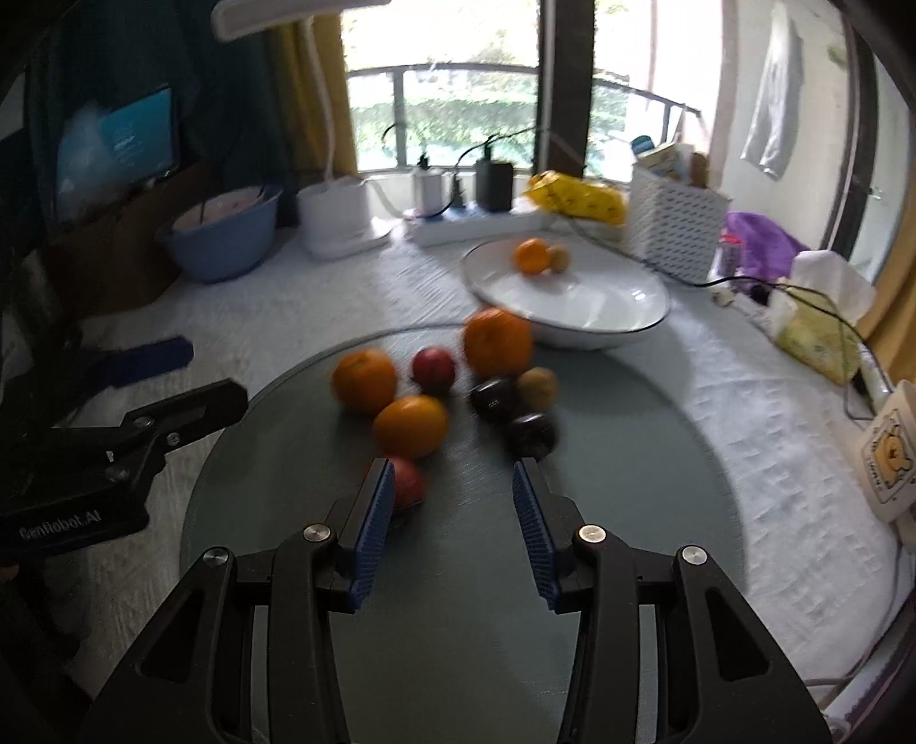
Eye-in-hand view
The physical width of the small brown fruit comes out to 22 millimetres.
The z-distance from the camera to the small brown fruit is 190 millimetres.
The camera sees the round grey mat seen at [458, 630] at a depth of 117 millimetres.
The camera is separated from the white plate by 275 millimetres.
